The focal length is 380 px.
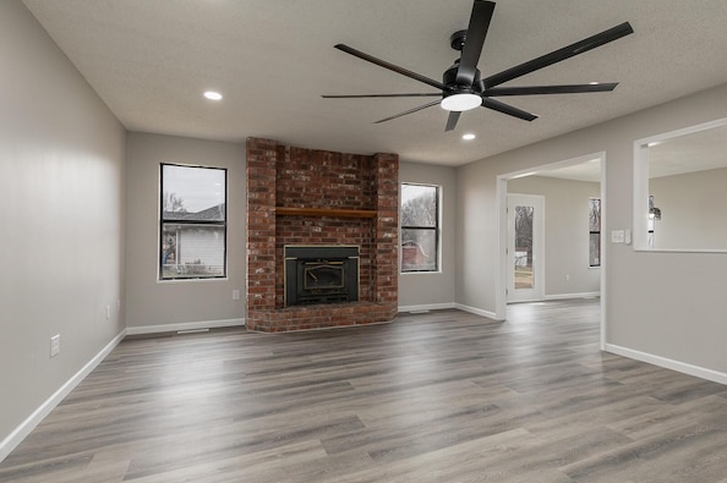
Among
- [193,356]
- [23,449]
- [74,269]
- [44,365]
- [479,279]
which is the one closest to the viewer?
[23,449]

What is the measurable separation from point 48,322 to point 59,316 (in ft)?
0.59

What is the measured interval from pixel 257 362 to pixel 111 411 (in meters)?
1.21

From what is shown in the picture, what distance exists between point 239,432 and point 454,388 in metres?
1.57

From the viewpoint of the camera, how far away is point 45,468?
6.21 ft

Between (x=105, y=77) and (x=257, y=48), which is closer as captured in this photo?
(x=257, y=48)

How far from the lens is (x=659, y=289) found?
3451mm

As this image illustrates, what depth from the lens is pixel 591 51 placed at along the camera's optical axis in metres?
2.52

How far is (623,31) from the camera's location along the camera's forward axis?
1706 millimetres

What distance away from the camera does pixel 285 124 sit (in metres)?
4.24

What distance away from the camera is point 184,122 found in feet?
13.8

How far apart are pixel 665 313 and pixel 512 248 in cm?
378

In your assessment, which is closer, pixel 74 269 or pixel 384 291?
pixel 74 269

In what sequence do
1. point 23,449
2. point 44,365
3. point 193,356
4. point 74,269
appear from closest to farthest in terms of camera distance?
point 23,449 < point 44,365 < point 74,269 < point 193,356

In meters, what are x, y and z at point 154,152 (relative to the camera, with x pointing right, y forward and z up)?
(-2.55, 4.71, 1.09)

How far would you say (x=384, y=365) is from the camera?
3.45 meters

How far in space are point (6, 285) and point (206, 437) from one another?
131 centimetres

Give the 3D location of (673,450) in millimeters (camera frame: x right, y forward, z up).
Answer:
(1684, 2013, -1135)

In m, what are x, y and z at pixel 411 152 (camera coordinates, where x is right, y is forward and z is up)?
(0.70, 5.43, 1.28)

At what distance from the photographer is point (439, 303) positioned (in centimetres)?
636

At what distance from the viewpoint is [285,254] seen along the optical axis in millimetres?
5280

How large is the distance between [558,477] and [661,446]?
2.48ft

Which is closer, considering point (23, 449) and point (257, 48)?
point (23, 449)
